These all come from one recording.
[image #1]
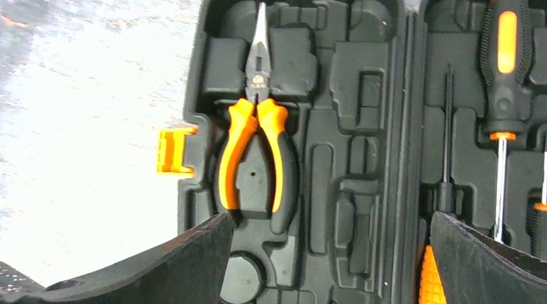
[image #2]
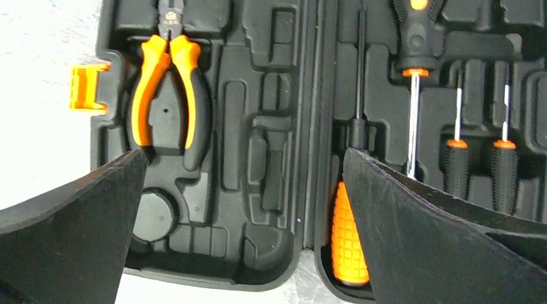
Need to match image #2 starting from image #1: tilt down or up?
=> down
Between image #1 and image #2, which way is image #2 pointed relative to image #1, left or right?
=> right
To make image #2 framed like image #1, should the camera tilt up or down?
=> up
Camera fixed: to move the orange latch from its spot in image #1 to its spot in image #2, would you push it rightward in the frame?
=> no
